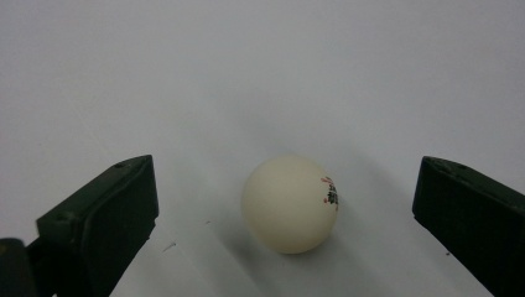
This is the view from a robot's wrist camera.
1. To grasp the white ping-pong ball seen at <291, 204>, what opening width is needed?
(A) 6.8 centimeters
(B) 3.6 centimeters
B
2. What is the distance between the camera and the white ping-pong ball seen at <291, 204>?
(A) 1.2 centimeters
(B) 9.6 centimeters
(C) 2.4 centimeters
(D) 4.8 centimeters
B
